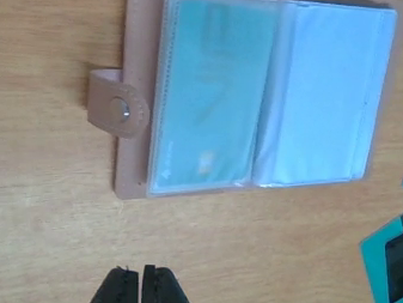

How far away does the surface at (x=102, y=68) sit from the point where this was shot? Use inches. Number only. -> 8.1
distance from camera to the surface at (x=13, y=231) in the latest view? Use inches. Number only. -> 8.3
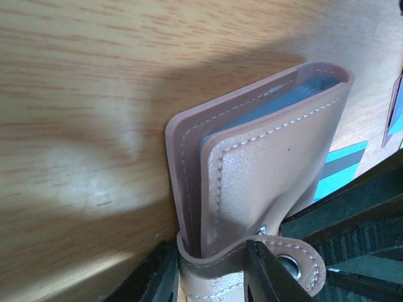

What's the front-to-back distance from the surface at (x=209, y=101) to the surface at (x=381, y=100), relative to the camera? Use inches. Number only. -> 4.8
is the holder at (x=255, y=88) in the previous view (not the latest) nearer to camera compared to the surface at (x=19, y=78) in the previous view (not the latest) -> no
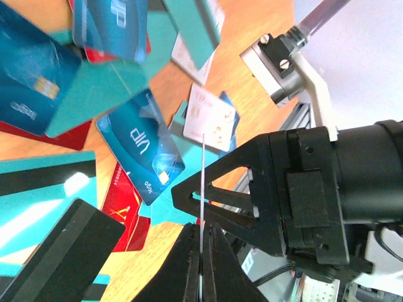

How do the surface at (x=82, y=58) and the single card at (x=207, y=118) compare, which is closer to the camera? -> surface at (x=82, y=58)
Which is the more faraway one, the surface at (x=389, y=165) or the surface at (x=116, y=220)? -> surface at (x=116, y=220)
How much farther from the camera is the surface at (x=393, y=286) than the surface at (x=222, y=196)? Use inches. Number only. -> 1.8
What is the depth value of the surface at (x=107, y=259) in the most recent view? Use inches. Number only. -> 7.5
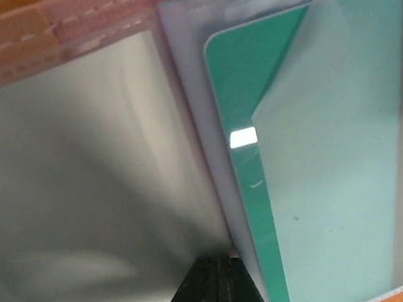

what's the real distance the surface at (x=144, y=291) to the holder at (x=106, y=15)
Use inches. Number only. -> 2.5
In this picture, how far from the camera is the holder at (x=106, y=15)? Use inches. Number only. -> 2.3
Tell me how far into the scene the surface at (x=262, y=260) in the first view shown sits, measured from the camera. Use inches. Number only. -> 11.2
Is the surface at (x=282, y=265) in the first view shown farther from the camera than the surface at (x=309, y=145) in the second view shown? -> yes
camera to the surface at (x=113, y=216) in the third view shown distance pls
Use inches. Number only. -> 7.4
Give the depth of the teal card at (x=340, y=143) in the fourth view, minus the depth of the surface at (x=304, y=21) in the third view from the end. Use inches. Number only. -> -1.1
